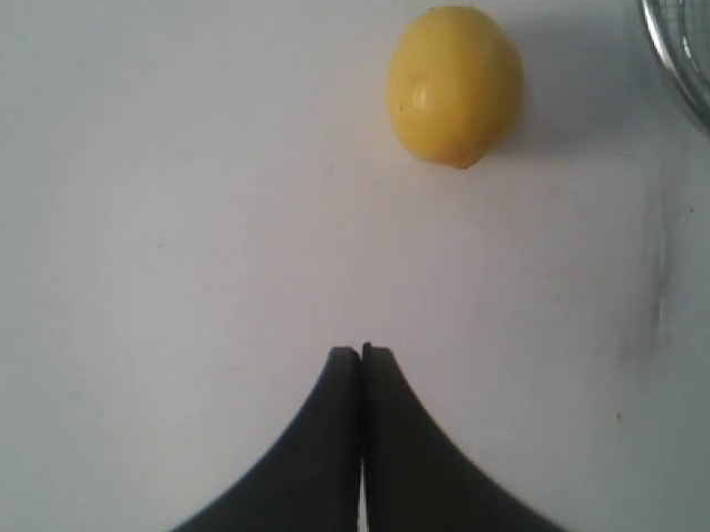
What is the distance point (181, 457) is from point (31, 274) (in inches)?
4.37

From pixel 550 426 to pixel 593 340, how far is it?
0.149 ft

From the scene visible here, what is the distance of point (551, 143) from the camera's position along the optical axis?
26.6cm

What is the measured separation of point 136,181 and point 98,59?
62 mm

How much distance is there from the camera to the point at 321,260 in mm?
263

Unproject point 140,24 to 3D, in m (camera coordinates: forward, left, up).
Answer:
(0.263, 0.104, 0.117)

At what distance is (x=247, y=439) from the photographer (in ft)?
0.860

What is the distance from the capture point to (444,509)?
0.065 meters

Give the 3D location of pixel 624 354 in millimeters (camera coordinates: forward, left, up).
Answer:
(265, -127, -42)

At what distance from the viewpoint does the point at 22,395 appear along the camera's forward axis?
0.853ft

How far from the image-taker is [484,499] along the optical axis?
6.7 cm

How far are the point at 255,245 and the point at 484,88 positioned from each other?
0.125m

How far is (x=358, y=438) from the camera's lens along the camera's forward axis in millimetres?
89

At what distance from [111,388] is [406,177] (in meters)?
0.171

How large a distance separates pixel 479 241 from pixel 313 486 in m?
0.210

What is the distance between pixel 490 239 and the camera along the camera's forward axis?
0.870 ft

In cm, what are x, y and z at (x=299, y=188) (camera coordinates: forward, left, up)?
(26.3, 2.7, 3.7)

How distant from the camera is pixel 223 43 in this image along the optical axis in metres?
0.263
